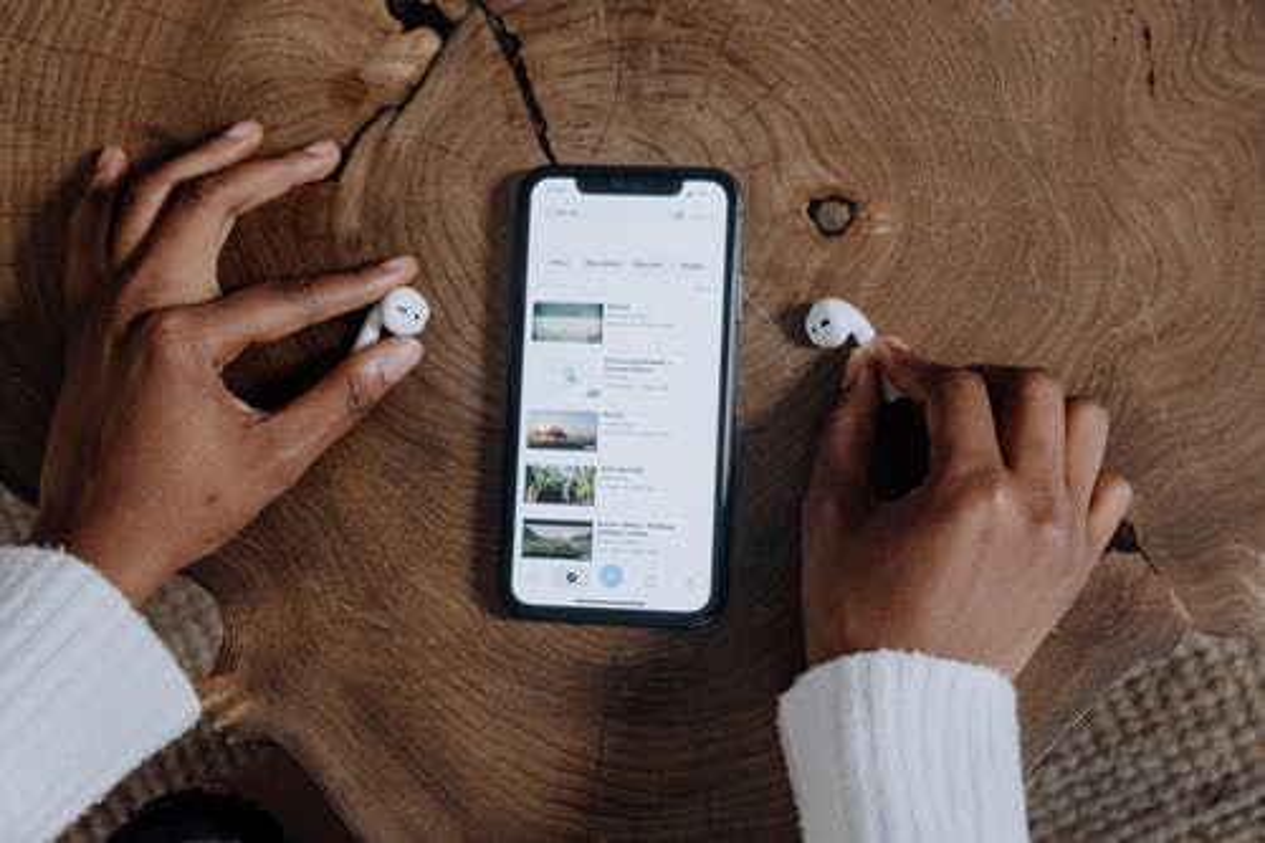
distance from the white wireless earbud at column 841, row 330 to the smartphone at column 623, row 393?
=> Approx. 3 in
For this image, determine the depth of the white wireless earbud at column 841, row 330.
=> Approx. 24 in
Please report the distance between the lens and the smartphone at column 623, row 393.
=> Approx. 25 in
